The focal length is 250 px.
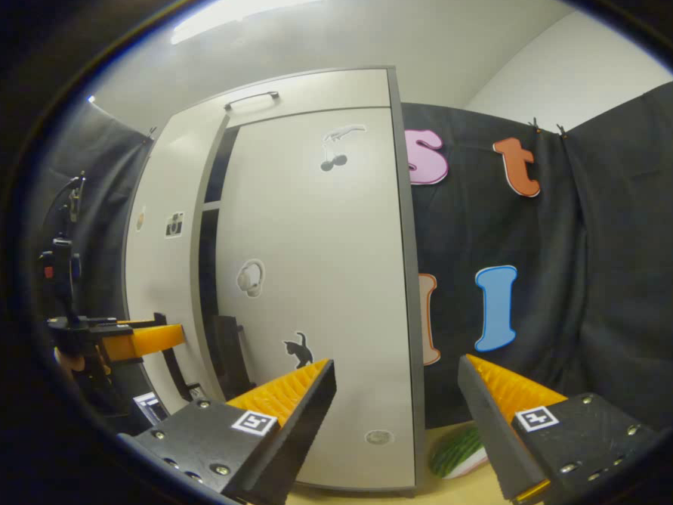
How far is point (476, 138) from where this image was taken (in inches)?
24.89

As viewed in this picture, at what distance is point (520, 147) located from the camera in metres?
0.602

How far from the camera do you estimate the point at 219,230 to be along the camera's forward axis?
31.3cm

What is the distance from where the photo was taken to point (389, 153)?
291 mm

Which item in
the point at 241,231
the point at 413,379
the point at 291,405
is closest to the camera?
the point at 291,405

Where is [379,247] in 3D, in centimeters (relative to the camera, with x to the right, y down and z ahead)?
(5.0, -0.7, 27.6)

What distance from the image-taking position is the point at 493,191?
1.971 ft

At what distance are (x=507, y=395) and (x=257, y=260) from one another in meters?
0.293

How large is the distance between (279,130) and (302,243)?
20.7 centimetres

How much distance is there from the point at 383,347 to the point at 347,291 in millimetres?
87

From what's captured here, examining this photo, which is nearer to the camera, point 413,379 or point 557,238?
point 413,379

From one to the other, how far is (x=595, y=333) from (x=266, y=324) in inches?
37.62

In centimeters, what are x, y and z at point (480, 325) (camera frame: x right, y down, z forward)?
(40.2, 24.0, 56.9)

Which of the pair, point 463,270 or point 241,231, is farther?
point 463,270

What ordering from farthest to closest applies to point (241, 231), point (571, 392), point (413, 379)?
point (571, 392)
point (241, 231)
point (413, 379)

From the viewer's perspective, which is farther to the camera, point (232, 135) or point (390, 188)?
point (232, 135)

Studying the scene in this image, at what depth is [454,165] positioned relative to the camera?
24.74 inches

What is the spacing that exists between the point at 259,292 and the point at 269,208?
0.121 metres

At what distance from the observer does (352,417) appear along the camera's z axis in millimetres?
256

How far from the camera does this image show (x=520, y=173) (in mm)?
589

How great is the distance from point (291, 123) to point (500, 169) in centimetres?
66.1

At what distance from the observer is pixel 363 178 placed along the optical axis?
11.44 inches

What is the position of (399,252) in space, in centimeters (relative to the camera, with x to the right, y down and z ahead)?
(7.3, 0.0, 27.1)
